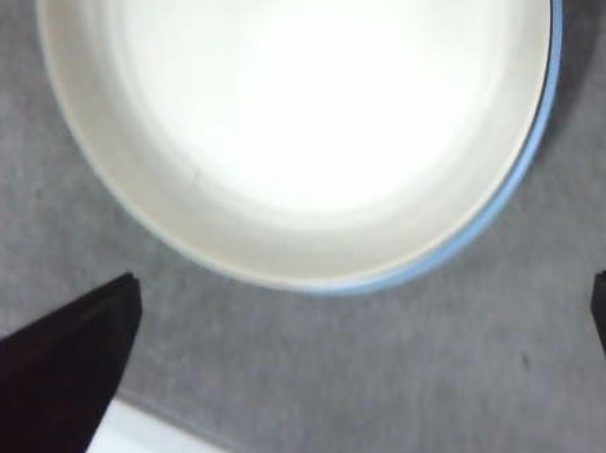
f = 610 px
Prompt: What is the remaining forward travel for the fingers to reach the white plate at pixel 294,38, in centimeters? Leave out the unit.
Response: 15.2

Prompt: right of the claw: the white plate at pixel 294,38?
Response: Nope.

